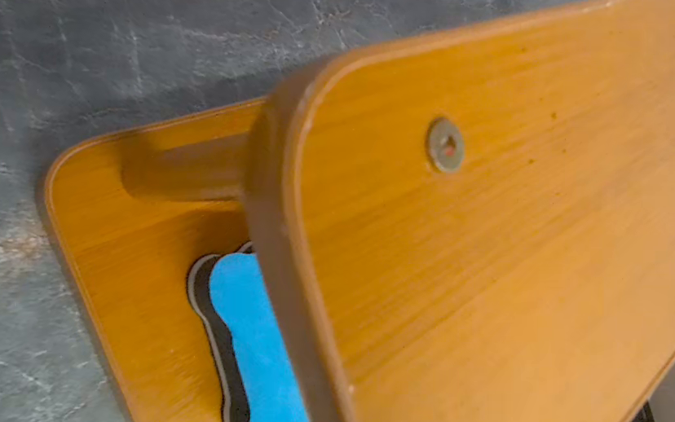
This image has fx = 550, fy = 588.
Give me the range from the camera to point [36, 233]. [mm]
Point [36, 233] sits about 182 mm away.

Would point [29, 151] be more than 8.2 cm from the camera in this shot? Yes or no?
yes

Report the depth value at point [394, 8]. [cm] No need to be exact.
I'd estimate 28 cm.

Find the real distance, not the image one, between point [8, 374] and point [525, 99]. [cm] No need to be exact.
Around 17 cm, point to point.

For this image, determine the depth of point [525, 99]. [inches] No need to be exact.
Somewhere near 4 in.

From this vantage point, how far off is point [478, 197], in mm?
Around 91 mm.

